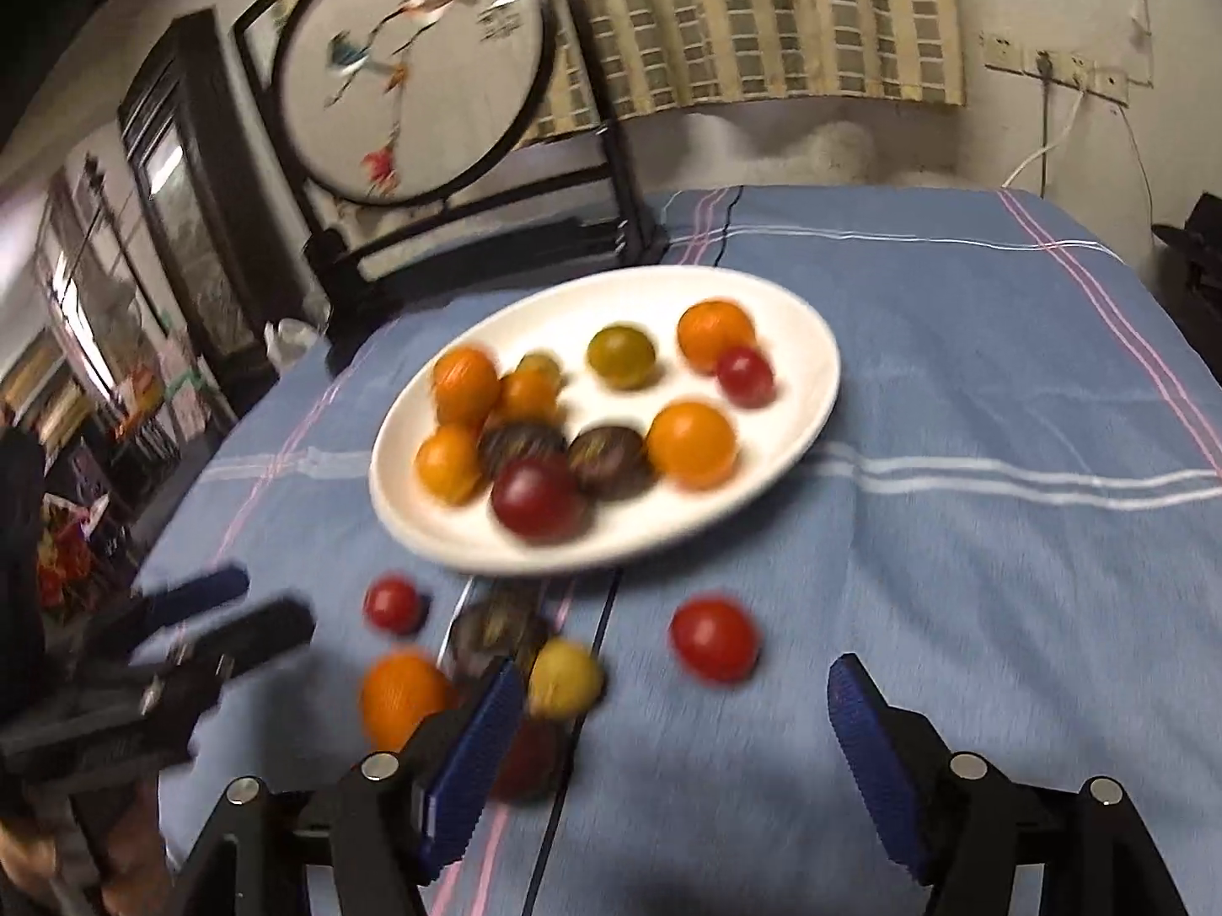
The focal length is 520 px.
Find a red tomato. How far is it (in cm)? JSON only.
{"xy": [714, 637], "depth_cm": 16.4}
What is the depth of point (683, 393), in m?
0.280
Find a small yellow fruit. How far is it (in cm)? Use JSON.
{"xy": [569, 678], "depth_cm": 16.8}
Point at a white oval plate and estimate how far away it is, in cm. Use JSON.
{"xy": [559, 321], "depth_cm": 34.2}
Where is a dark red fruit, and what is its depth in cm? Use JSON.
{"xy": [747, 382], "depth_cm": 24.6}
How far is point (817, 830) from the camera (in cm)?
13.7
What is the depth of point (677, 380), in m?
0.289
